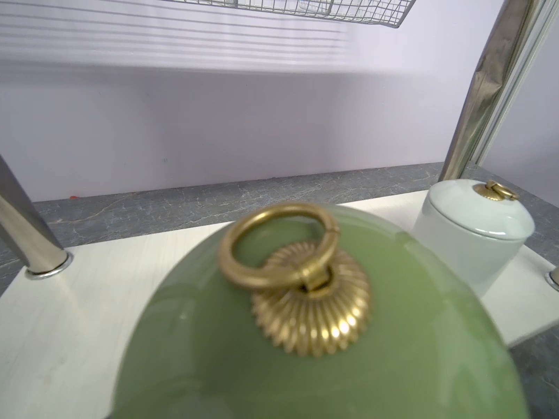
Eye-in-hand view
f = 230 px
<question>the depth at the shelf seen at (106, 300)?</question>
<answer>around 8.0 inches</answer>
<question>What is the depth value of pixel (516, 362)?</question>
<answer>around 8.3 inches</answer>
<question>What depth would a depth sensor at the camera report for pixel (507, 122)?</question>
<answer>around 20.7 inches</answer>
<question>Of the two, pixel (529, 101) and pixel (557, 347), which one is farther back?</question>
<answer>pixel (529, 101)</answer>
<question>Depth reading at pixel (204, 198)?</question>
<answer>around 17.3 inches</answer>
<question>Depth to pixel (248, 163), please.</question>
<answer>around 19.6 inches</answer>
